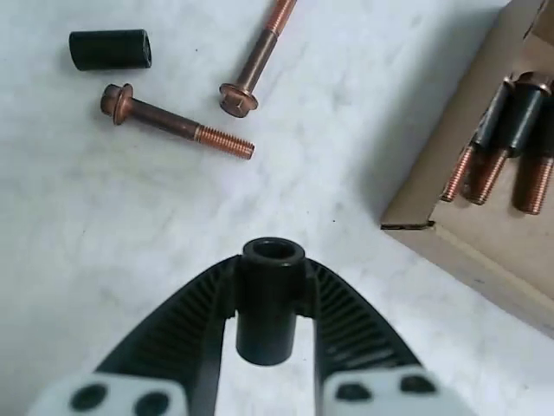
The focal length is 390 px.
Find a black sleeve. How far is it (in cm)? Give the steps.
Pixel: (267, 298)
Edges: (272, 237), (272, 365)
Size in pixels = 365 - 237 = 128 px
Real size: about 4.1 cm
Depth = focal length * real size / size in pixels = 390 * 4.1 / 128 = 12.5 cm
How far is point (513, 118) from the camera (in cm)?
18.9
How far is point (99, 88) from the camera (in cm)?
19.2
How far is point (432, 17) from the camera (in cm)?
21.4
